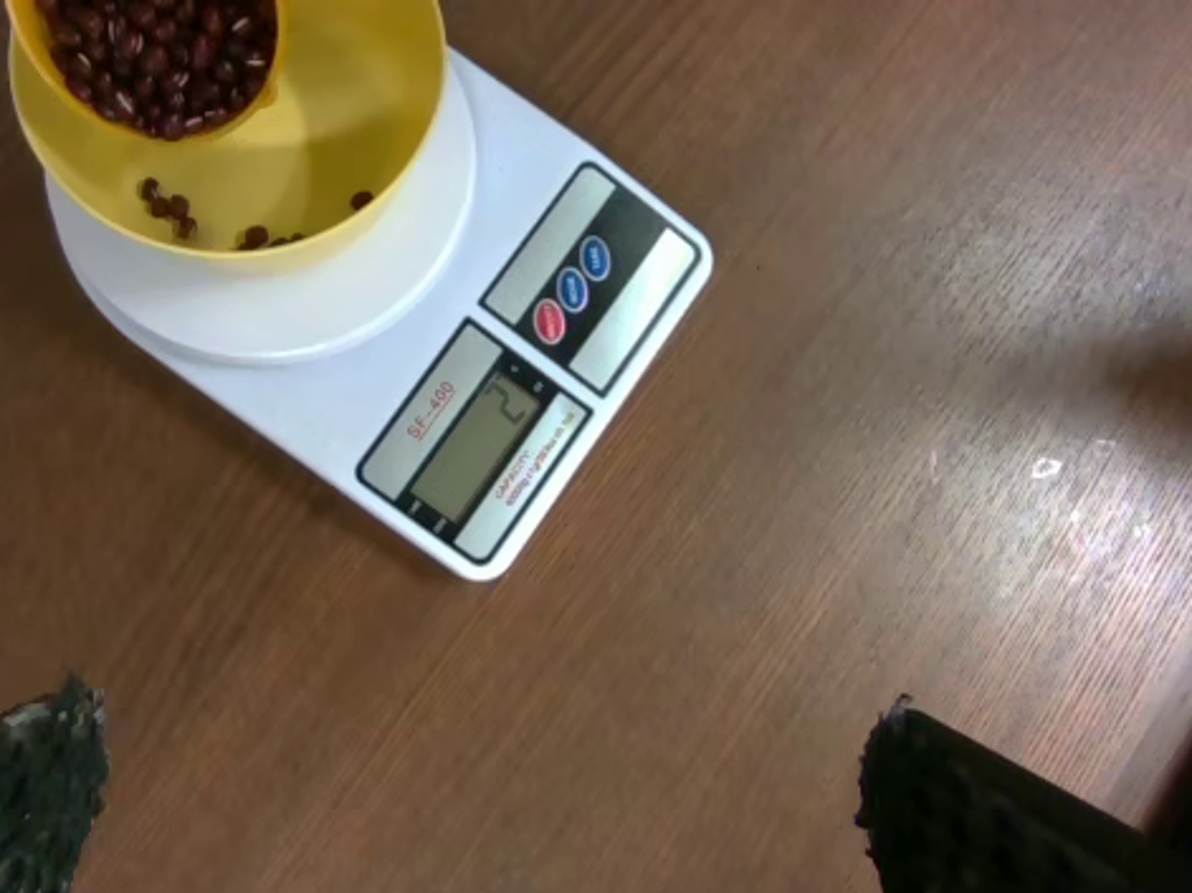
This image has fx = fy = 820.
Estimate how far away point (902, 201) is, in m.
0.327
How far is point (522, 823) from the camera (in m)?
0.288
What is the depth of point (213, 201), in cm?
25.9
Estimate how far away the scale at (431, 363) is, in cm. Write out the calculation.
Physical span ≈ 15.1 cm
Opposite edges: (245, 420), (490, 76)
Span in pixels = sqrt((490 - 245)^2 + (420 - 76)^2) = 422 px
Distance from the camera = focal length * physical span / span in pixels = 820 * 15.1 / 422 = 29.3 cm
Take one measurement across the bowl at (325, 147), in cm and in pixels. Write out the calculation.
Physical span ≈ 10.7 cm
Opposite edges: (43, 166), (434, 115)
Span in pixels = sqrt((434 - 43)^2 + (166 - 115)^2) = 394 px
